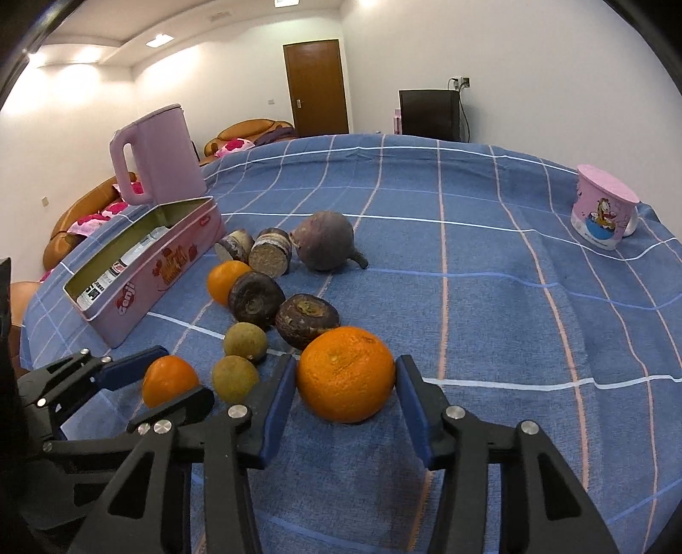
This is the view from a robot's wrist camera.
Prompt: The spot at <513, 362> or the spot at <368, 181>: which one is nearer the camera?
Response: the spot at <513, 362>

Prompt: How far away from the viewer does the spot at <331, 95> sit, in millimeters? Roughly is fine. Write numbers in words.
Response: three thousand three hundred seventy-two millimetres

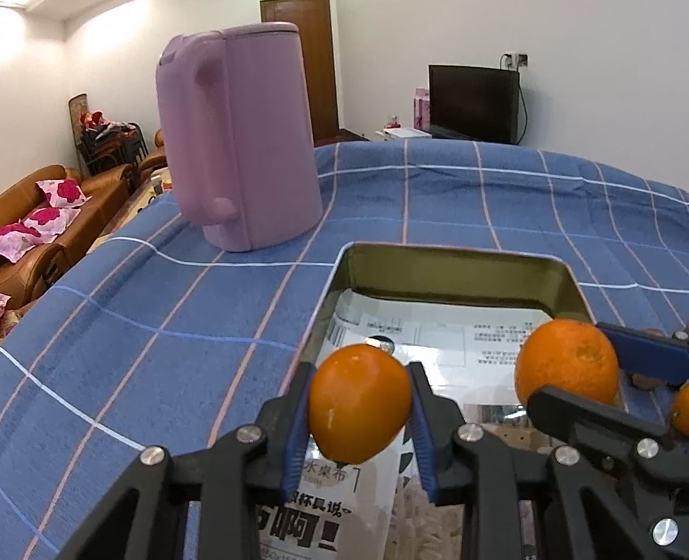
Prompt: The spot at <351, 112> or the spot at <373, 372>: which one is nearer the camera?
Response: the spot at <373, 372>

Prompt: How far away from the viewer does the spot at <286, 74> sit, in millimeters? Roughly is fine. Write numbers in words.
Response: two hundred fifty-three millimetres

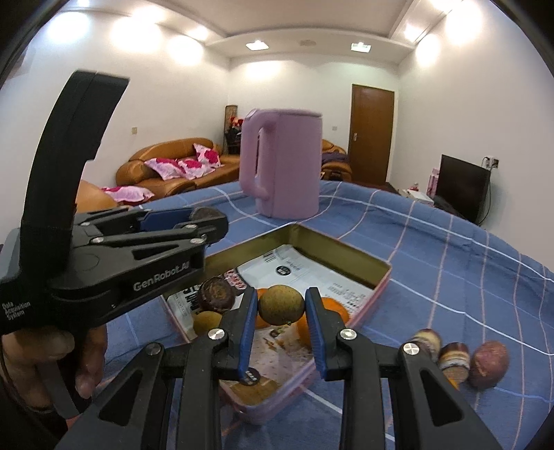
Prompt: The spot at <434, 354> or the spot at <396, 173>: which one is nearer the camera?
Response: the spot at <434, 354>

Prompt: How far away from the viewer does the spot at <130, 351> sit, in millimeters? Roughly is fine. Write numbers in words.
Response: one hundred forty-one millimetres

